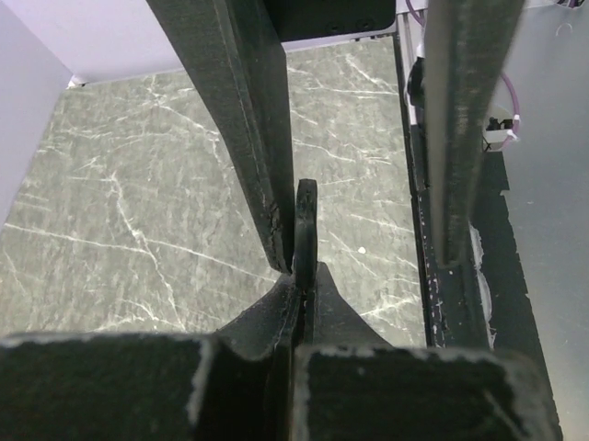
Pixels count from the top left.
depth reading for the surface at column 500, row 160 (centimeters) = 54
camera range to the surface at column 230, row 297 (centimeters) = 56
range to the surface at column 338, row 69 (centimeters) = 72
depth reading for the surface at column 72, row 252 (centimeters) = 67
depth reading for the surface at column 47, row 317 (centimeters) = 62
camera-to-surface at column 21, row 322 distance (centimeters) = 63
